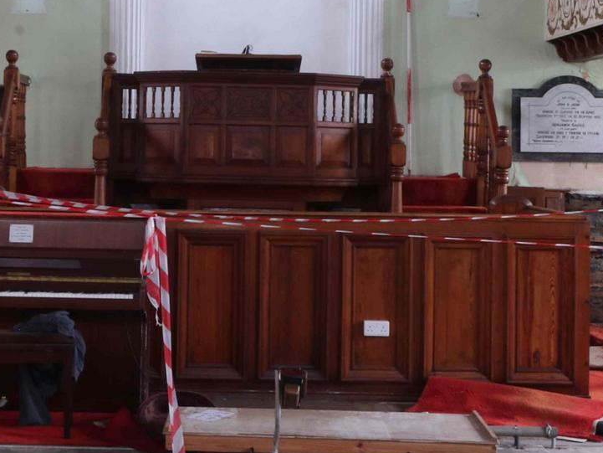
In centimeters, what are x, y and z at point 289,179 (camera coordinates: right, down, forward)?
(-10, -38, 751)

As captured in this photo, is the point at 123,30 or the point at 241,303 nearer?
the point at 241,303

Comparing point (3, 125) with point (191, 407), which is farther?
point (3, 125)

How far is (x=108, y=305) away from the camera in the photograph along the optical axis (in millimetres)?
5702

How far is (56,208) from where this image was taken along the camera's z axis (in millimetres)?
6347

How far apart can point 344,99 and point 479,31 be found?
263cm

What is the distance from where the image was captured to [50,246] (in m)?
5.87

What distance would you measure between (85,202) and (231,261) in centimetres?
217

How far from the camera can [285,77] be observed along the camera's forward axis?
7.44 m

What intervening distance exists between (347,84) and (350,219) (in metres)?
1.80

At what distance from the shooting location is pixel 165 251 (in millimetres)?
5508

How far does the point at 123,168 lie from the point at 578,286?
11.6 feet

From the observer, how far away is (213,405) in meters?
6.03

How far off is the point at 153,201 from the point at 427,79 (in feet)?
11.0

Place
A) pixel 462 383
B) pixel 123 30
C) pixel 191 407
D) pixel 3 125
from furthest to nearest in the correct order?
pixel 123 30 > pixel 3 125 > pixel 462 383 > pixel 191 407

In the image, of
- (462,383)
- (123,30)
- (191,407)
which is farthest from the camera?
(123,30)

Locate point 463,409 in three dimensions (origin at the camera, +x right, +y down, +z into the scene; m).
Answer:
(0.97, 1.09, 6.05)

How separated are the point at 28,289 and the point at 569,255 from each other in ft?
11.4

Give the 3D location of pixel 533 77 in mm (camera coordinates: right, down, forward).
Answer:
(2319, -1514, 9712)

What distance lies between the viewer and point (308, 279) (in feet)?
20.8

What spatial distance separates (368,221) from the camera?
623 cm

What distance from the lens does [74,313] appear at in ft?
19.2
